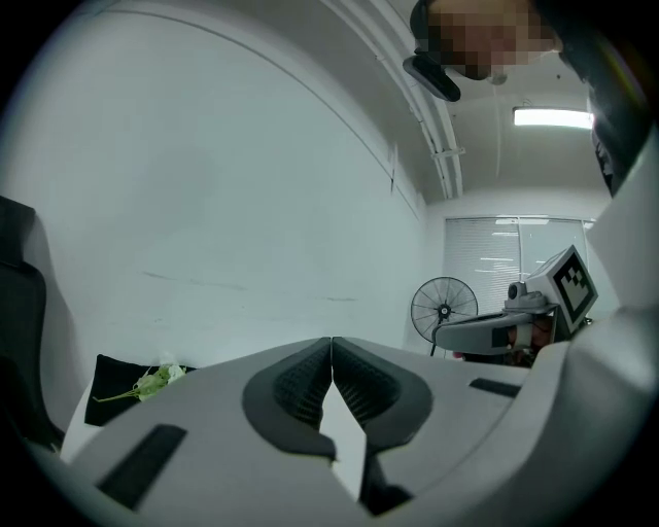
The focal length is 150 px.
(1) Please compare pixel x=451, y=237 and pixel x=281, y=284 and say which is nearer to the camera.
Solution: pixel x=281, y=284
(2) Between pixel x=248, y=290 and pixel x=347, y=286, which is at greater depth?
Solution: pixel x=347, y=286
(3) What's the camera's distance to pixel x=417, y=214, in cm? Leave out the unit.
Solution: 176.1
(4) Which of the two, pixel x=392, y=294 or pixel x=335, y=244, is further from the camera?
Solution: pixel x=392, y=294
